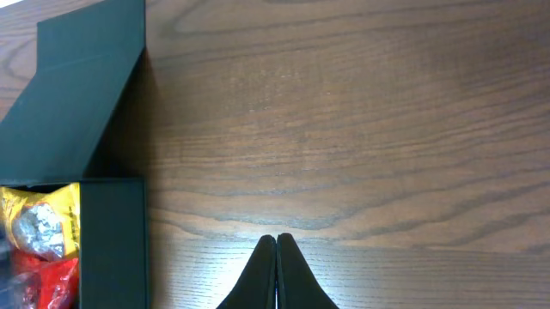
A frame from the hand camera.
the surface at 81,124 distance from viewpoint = 29.8 cm
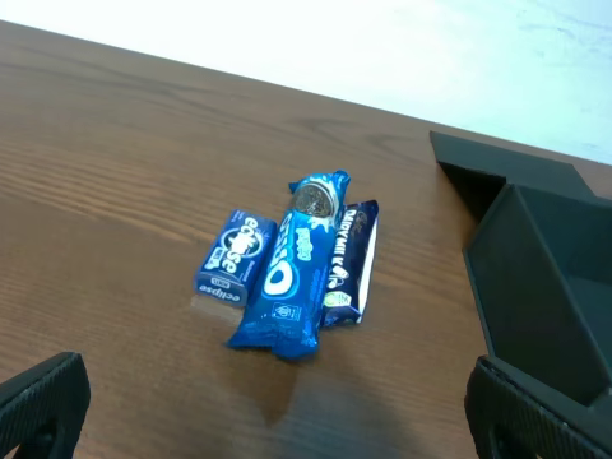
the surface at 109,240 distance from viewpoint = 30.7 cm
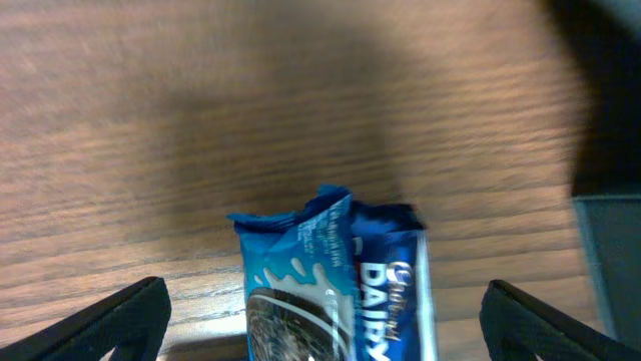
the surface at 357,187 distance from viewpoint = 15.6 cm
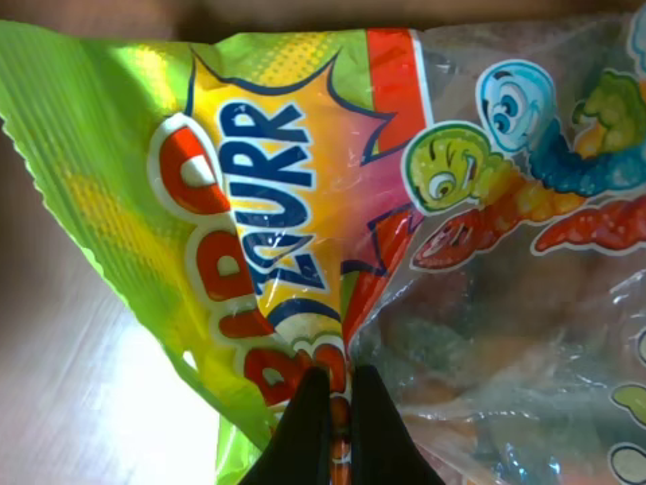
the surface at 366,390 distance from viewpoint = 8.0 cm
